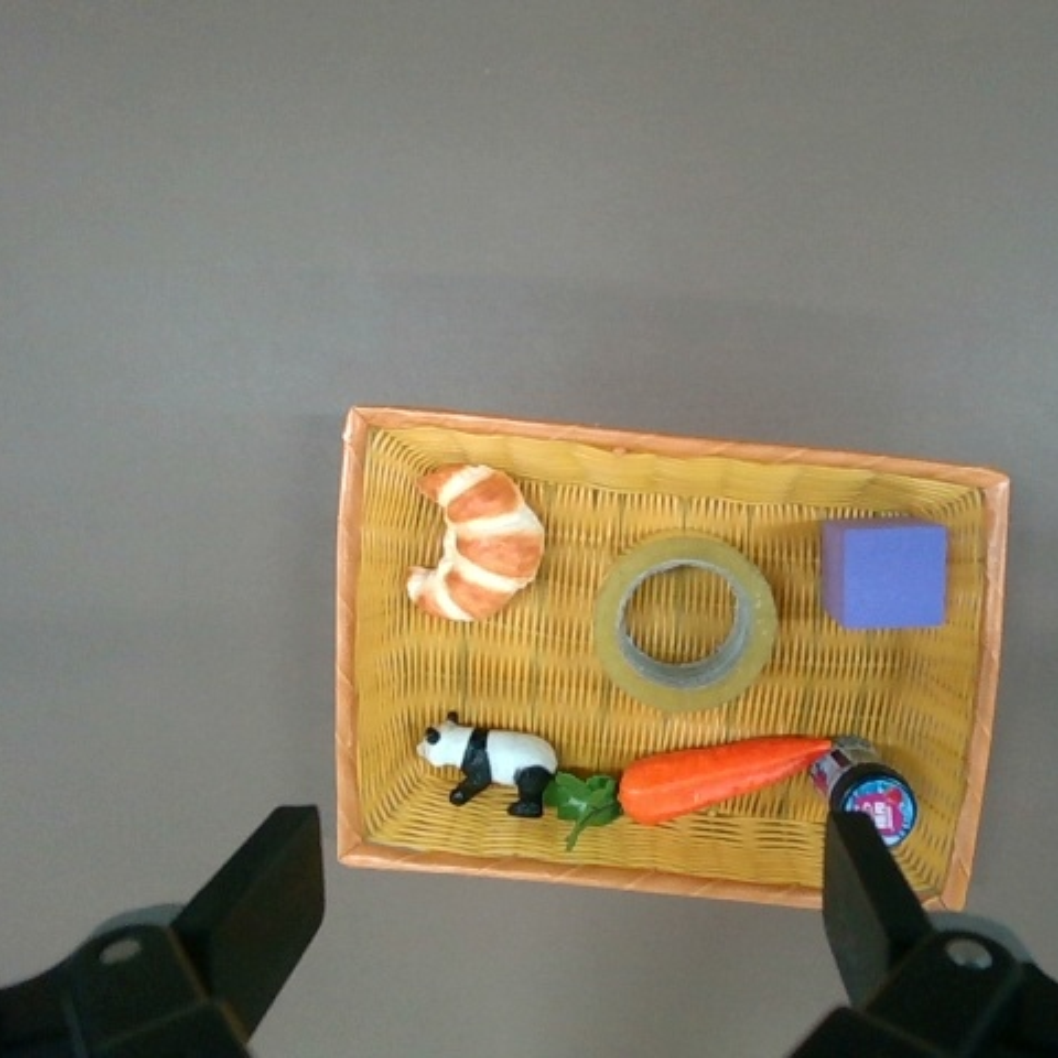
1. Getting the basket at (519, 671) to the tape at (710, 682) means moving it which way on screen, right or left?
right
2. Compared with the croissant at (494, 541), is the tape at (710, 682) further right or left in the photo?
right
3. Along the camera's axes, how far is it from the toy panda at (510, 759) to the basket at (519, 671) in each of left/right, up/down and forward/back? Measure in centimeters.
right 0.3, up 5.3, forward 2.5
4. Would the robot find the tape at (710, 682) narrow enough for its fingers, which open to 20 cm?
Yes
